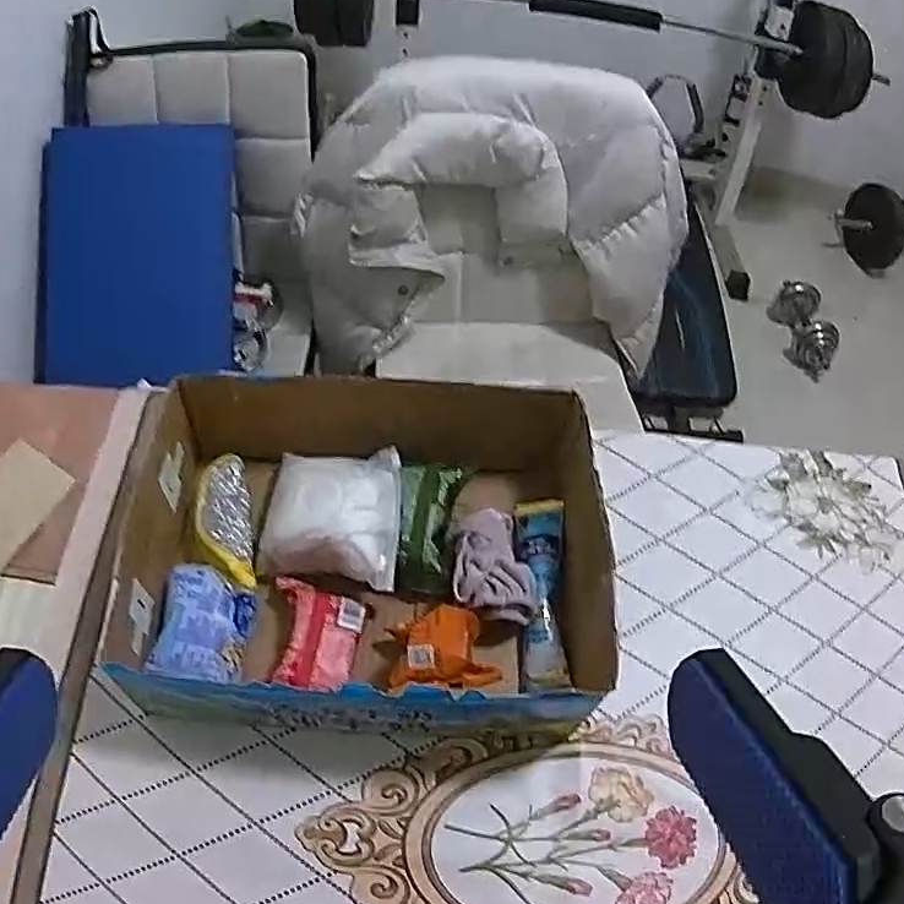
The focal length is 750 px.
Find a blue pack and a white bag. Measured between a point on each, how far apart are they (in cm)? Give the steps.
Blue pack: at (195, 617), depth: about 53.1 cm
White bag: at (331, 515), depth: about 56.0 cm
Gap across the image: about 12.4 cm
Depth gap = 56.0 - 53.1 = 2.9 cm
Total distance = sqrt(gap across the image^2 + depth gap^2) = sqrt(12.4^2 + 2.9^2) = 12.7 cm
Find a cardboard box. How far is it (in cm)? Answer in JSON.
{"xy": [581, 486], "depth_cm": 56.1}
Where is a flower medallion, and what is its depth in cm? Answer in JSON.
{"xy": [529, 839], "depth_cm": 47.1}
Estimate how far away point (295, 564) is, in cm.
57.0
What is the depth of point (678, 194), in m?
1.016
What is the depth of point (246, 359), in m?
1.158
